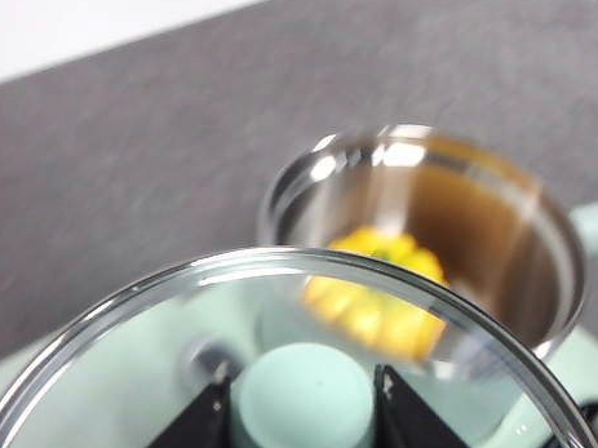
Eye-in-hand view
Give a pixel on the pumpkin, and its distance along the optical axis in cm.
<379, 295>, 19.1cm
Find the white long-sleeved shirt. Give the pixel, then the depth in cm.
No white long-sleeved shirt visible
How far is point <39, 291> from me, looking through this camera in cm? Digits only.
41.9
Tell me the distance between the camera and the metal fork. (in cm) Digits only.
Not found
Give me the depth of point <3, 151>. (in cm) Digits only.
52.5
